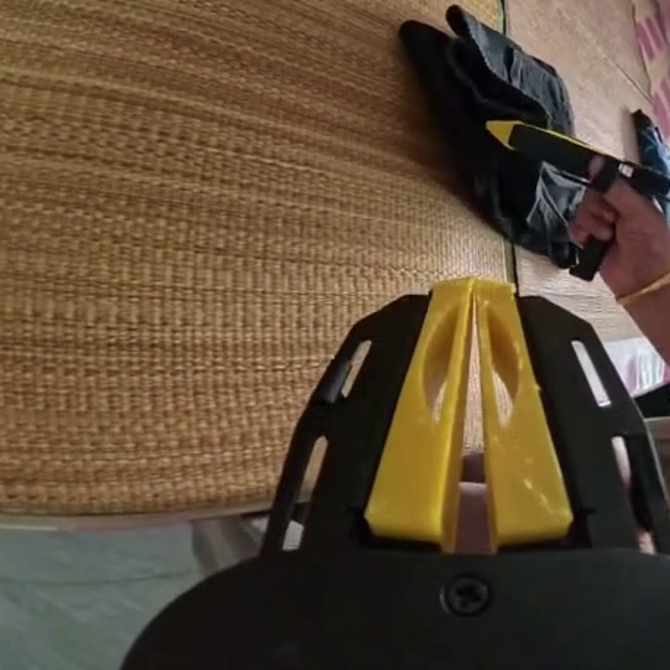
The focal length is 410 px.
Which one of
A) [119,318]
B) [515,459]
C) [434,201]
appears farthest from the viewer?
[434,201]

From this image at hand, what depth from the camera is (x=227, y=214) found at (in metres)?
0.323

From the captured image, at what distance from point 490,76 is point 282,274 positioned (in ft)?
1.084

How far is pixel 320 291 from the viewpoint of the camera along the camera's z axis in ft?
1.188

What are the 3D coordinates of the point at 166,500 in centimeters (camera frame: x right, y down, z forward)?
(-13.0, 12.0, 29.3)

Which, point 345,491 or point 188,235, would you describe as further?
point 188,235

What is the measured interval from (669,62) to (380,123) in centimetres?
195.9

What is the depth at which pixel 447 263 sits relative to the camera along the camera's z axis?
437mm

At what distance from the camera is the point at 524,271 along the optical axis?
0.512 meters

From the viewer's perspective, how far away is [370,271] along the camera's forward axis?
0.387 meters

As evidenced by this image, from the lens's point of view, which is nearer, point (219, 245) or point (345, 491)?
point (345, 491)

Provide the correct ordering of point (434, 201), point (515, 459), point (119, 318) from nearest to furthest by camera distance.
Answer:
1. point (515, 459)
2. point (119, 318)
3. point (434, 201)

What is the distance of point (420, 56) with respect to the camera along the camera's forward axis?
1.292 feet

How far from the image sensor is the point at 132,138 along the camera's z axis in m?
0.283

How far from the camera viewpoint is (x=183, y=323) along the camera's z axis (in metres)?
0.309

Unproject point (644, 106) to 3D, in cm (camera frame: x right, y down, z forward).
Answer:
(90.7, -70.5, 87.9)

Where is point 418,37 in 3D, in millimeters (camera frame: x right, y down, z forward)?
(73, -336, 388)

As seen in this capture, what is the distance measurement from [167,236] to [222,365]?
4.04 inches

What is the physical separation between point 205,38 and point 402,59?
0.224m

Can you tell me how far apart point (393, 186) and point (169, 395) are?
0.280 metres

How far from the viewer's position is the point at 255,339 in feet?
1.101

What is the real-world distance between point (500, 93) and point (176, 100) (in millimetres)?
349
